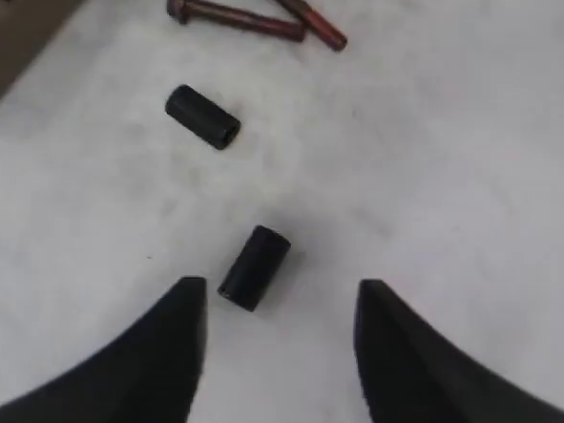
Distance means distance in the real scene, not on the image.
Give me the direct distance from point x=268, y=370 to point x=387, y=304.
About 10.7 centimeters
Length of the straight line joining point x=343, y=71 and point x=356, y=280?
About 10.5 centimeters
How far off is point x=186, y=29 from whoever took this picture?
About 24.2 centimeters
Point x=343, y=71 is how far from the camera?
About 23.7 centimeters
what is distance of point x=268, y=370 to the camera
About 19.5 centimeters
From the camera's viewpoint, is point x=401, y=290 closer in than point x=387, y=304?
No
Looking at this photo, what's the depth of point x=111, y=174?
About 21.7 centimeters
